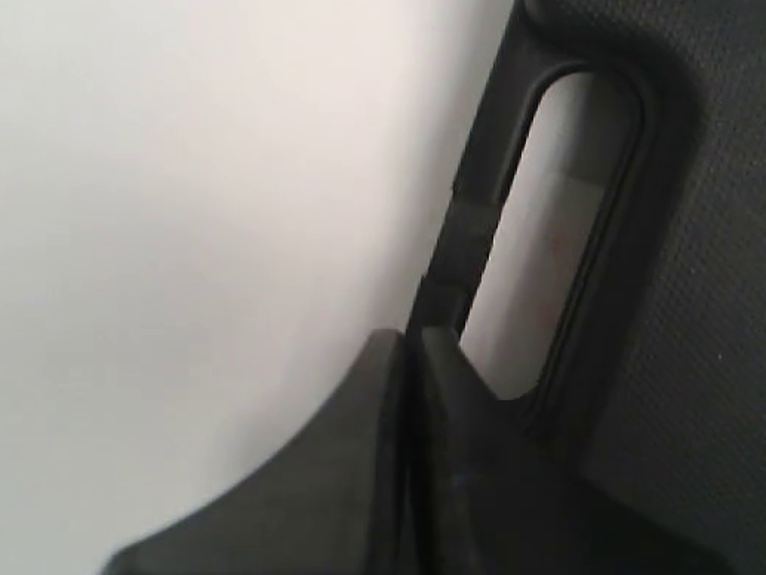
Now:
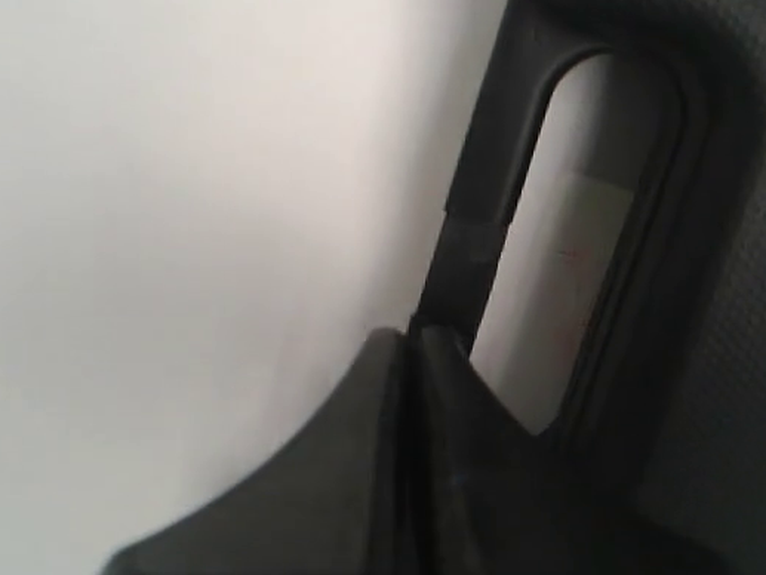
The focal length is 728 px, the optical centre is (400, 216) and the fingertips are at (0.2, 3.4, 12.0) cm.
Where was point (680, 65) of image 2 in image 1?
[637, 78]
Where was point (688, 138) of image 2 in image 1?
[643, 133]
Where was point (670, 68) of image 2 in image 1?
[630, 81]
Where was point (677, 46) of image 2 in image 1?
[635, 63]
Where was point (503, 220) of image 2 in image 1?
[497, 203]
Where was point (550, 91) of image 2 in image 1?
[537, 100]
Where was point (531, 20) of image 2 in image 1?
[524, 40]
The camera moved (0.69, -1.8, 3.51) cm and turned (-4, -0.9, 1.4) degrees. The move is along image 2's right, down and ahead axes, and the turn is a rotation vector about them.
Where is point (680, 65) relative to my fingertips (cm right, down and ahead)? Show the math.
Same point in image 1: (637, 78)
Lens distortion: small
Without the rotation = (637, 78) rotated by (4, 0.9, -1.4) degrees = (650, 18)
Disparity in y = 18 - 65 = -47 px
Pixels from centre = 18 - 216 = -198 px
Depth = (focal length × move down - pixels from centre × move ahead) / disparity = (728 × (-1.8) - (-198) × 3.51) / (-47) = (-1310.4 - (-694.98)) / (-47) = -615.42 / (-47) = 13.1 cm
Right of the camera = (x - centre x) × depth / focal length = (680 - 400) × 13.1 / 728 = 5.0 cm
Down from the camera = (y - centre y) × depth / focal length = (65 - 216) × 13.1 / 728 = -2.7 cm
Offset = (right, down, depth) - fingertips = (5.0, -2.7, 13.1) - (0.2, 3.4, 12.0) = (4.8, -6.1, 1.1) cm
Would closing now pinch that exact spot? no
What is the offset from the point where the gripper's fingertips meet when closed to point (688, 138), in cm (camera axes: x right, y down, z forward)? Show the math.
Same point in image 1: (643, 133)
Lens distortion: small
Without the rotation = (643, 133) rotated by (4, 0.9, -1.4) degrees = (656, 74)
Disparity in y = 74 - 138 = -64 px
Pixels from centre = 74 - 216 = -142 px
Depth = (focal length × move down - pixels from centre × move ahead) / disparity = (728 × (-1.8) - (-142) × 3.51) / (-64) = (-1310.4 - (-498.42)) / (-64) = -811.98 / (-64) = 12.7 cm
Right of the camera = (x - centre x) × depth / focal length = (688 - 400) × 12.7 / 728 = 5.0 cm
Down from the camera = (y - centre y) × depth / focal length = (138 - 216) × 12.7 / 728 = -1.4 cm
Offset = (right, down, depth) - fingertips = (5.0, -1.4, 12.7) - (0.2, 3.4, 12.0) = (4.8, -4.8, 0.7) cm
Would closing now pinch that exact spot? no
